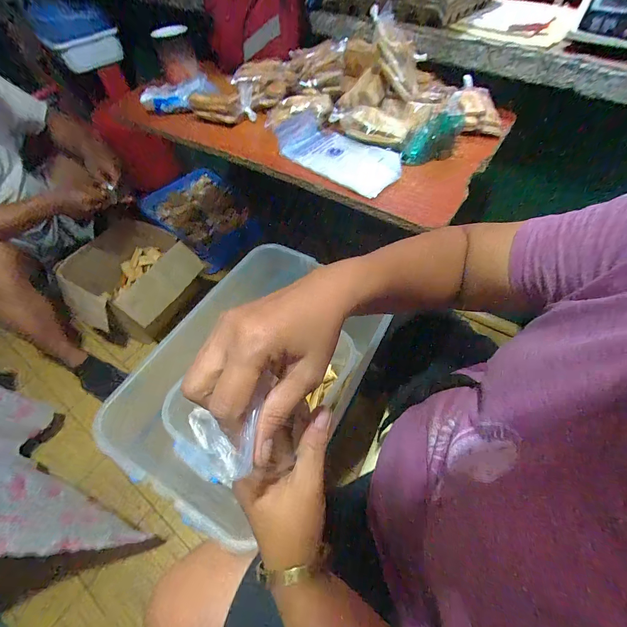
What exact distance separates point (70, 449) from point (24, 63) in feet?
4.979

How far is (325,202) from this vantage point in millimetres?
502

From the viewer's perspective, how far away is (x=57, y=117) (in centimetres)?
104.7

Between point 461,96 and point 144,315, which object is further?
point 144,315

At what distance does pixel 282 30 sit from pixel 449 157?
555mm

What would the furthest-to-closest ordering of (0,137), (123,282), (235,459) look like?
(123,282), (0,137), (235,459)

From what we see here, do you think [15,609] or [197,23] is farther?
[197,23]

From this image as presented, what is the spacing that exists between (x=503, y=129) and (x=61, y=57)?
5.349 ft

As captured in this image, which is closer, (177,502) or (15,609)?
(177,502)

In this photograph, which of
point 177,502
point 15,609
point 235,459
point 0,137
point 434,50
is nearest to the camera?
point 235,459

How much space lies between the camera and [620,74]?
1.624 feet

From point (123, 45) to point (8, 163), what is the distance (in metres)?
0.655

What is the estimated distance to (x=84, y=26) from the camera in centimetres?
112.4

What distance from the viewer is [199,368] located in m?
0.180

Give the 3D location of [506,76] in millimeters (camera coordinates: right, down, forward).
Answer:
(349, -428, 558)

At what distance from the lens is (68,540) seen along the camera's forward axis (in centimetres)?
55.0

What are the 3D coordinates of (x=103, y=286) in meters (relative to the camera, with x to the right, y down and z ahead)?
(-0.819, -0.106, 1.206)

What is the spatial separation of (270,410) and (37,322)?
3.539 feet

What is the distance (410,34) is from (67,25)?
1.302m

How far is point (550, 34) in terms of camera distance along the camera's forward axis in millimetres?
575

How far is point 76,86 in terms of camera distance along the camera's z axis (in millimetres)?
1331

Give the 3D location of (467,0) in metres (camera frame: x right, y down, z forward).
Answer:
(0.313, -0.635, 0.627)

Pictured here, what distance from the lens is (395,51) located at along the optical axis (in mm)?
492
